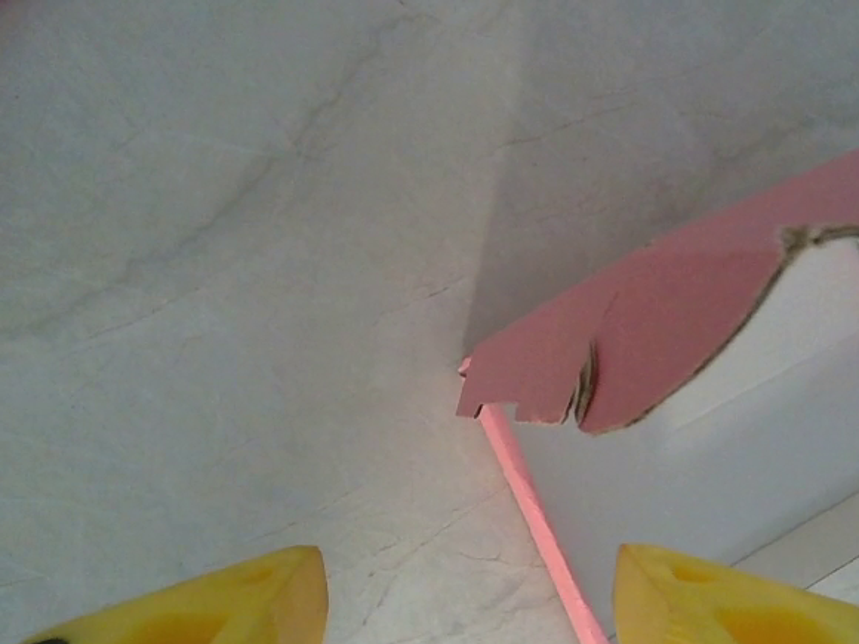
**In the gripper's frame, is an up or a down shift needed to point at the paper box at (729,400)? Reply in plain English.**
Move down.

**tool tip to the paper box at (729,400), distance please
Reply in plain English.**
I estimate 7.7 inches.

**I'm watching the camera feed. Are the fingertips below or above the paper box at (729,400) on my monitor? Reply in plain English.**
The fingertips appear below the paper box at (729,400) in the frame.

